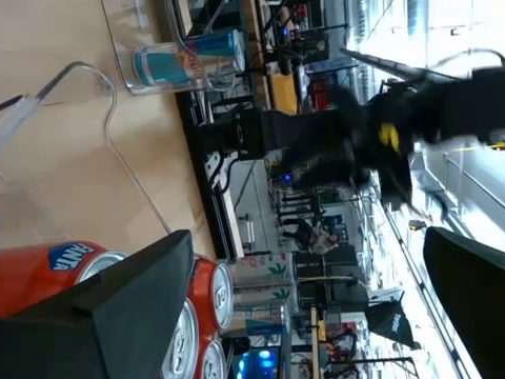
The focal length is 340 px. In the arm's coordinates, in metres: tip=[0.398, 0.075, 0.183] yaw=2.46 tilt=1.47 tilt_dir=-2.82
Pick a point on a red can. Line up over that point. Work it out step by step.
Red can: at (66, 263)
Going straight down, the gripper lands at: (67, 266)
Offset right in the image ≈ 0.000 m
Offset up in the image ≈ 0.001 m
Image right, in the arm's axes = (cos(yaw), sin(yaw)) = (cos(2.46), sin(2.46)) = (-0.777, 0.630)
Image up, in the arm's axes = (-sin(yaw), cos(yaw)) = (-0.630, -0.777)
Move = offset right · image right + offset up · image up = 0.000 · (-0.777, 0.630) + 0.001 · (-0.630, -0.777) = (-0.001, -0.001) m
New position = tip + move = (0.398, 0.075) + (-0.001, -0.001) = (0.397, 0.074) m
Length of the move = √((-0.001)² + (-0.001)²) = 0.001 m
Lined up to begin with (within 0.02 m)? 0.001 < 0.02, so yes
